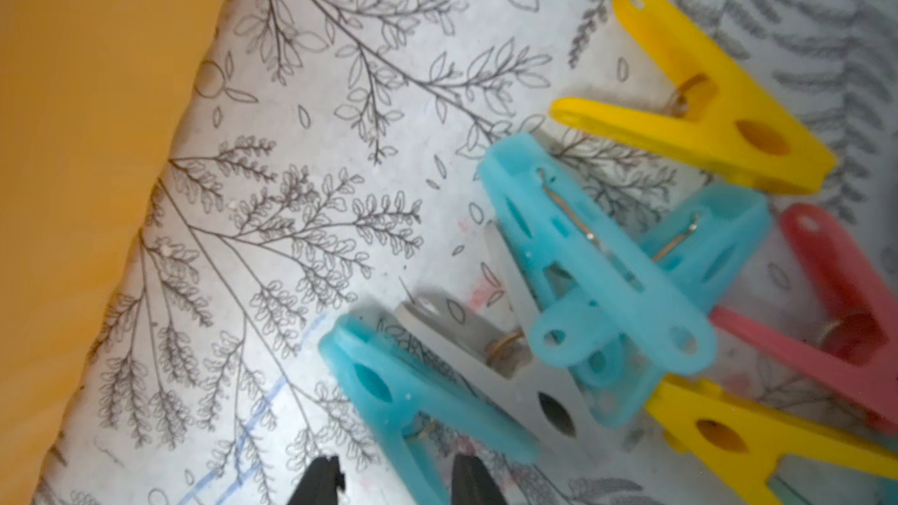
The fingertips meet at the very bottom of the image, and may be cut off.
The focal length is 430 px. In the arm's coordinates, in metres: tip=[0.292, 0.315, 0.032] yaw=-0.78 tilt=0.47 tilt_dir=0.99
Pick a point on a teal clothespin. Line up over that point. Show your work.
Teal clothespin: at (393, 390)
Where the gripper would land: (401, 453)
Error right in the picture: about -0.001 m
Error up in the picture: about 0.016 m
Picture right, in the arm's axes = (cos(yaw), sin(yaw)) = (cos(-0.78), sin(-0.78)) = (0.711, -0.703)
Picture up, in the arm's axes = (-sin(yaw), cos(yaw)) = (0.703, 0.711)
Move = error right * picture right + error up * picture up = -0.001 * (0.711, -0.703) + 0.016 * (0.703, 0.711) = (0.011, 0.012) m
New position = tip + move = (0.292, 0.315) + (0.011, 0.012) = (0.303, 0.327) m
Length of the move = sqrt(0.011^2 + 0.012^2) = 0.016 m
Lined up already (within 0.02 m)? 0.016 < 0.02, so yes
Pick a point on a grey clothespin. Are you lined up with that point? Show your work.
Grey clothespin: at (535, 392)
Where the gripper would land: (401, 453)
Error right in the picture: about 0.032 m
Error up in the picture: about 0.018 m
Picture right, in the arm's axes = (cos(yaw), sin(yaw)) = (cos(-0.78), sin(-0.78)) = (0.711, -0.703)
Picture up, in the arm's axes = (-sin(yaw), cos(yaw)) = (0.703, 0.711)
Move = error right * picture right + error up * picture up = 0.032 * (0.711, -0.703) + 0.018 * (0.703, 0.711) = (0.035, -0.010) m
New position = tip + move = (0.292, 0.315) + (0.035, -0.010) = (0.327, 0.305) m
Length of the move = sqrt(0.035^2 + (-0.010)^2) = 0.036 m
Lined up (within 0.02 m)? 0.036 >= 0.02, so no
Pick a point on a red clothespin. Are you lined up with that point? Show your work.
Red clothespin: at (874, 360)
Where the gripper would land: (401, 453)
Error right in the picture: about 0.098 m
Error up in the picture: about 0.026 m
Picture right, in the arm's axes = (cos(yaw), sin(yaw)) = (cos(-0.78), sin(-0.78)) = (0.711, -0.703)
Picture up, in the arm's axes = (-sin(yaw), cos(yaw)) = (0.703, 0.711)
Move = error right * picture right + error up * picture up = 0.098 * (0.711, -0.703) + 0.026 * (0.703, 0.711) = (0.088, -0.050) m
New position = tip + move = (0.292, 0.315) + (0.088, -0.050) = (0.380, 0.265) m
Length of the move = sqrt(0.088^2 + (-0.050)^2) = 0.101 m
Lined up (within 0.02 m)? 0.101 >= 0.02, so no
